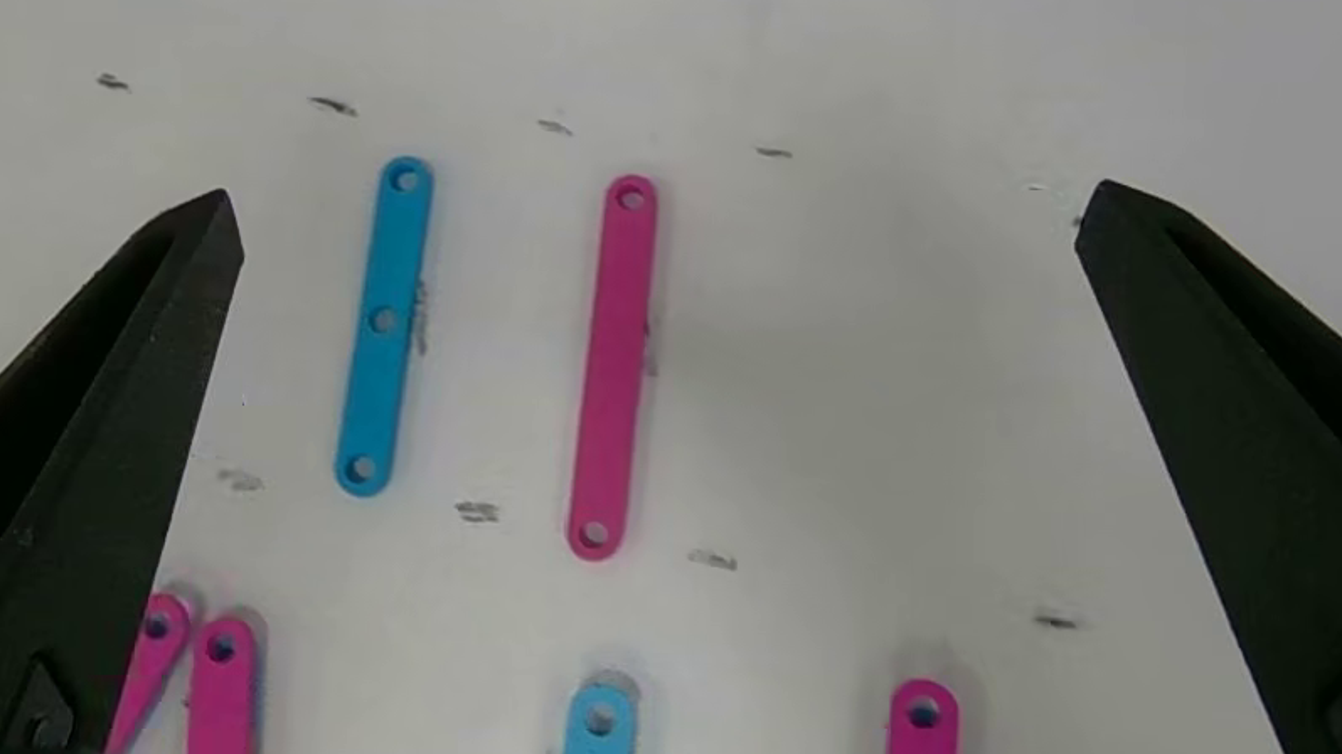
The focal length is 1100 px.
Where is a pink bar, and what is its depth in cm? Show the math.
Position in the image: (628, 201)
Opposite edges: (591, 560), (637, 176)
Size in the image = sqrt((637 - 591)**2 + (560 - 176)**2) = 387 px
Real size ~ 12.8 cm
Depth = focal length * real size / size in the image = 1100 * 12.8 / 387 = 36.4 cm
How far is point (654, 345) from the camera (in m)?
0.366
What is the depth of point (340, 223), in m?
0.391
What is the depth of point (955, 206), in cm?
36.8
